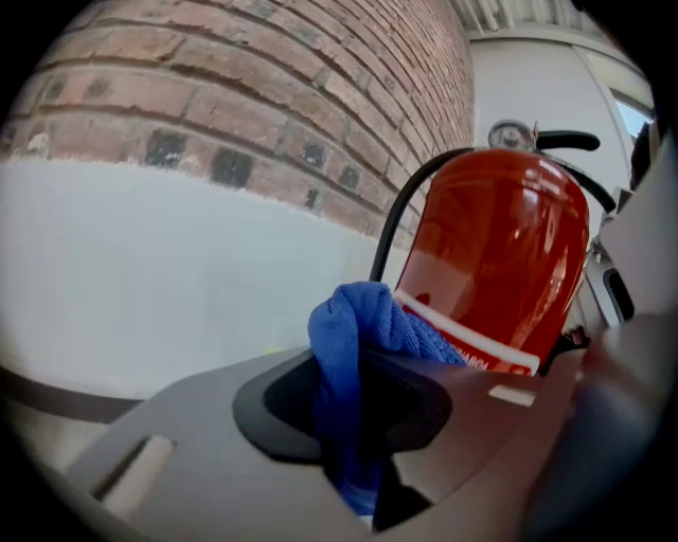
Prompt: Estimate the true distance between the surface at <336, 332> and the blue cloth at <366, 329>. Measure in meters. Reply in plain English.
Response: roughly 0.018 m

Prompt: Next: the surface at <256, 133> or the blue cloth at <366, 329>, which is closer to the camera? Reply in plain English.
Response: The blue cloth at <366, 329> is in front.

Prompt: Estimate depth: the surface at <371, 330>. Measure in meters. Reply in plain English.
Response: About 0.089 m.

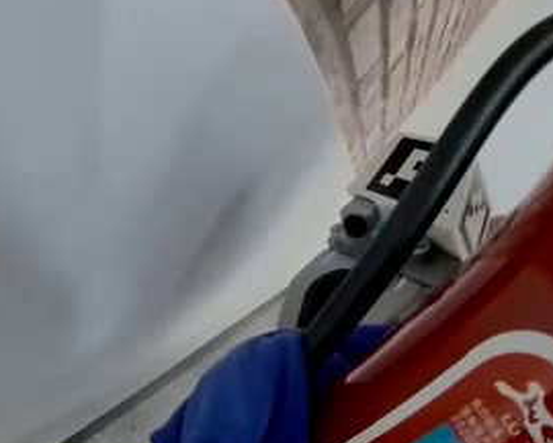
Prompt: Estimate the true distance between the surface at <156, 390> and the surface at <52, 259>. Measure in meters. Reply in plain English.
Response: roughly 0.281 m

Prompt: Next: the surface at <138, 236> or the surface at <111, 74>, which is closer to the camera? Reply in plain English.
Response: The surface at <111, 74> is in front.

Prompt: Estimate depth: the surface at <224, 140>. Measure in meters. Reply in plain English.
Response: About 0.186 m.

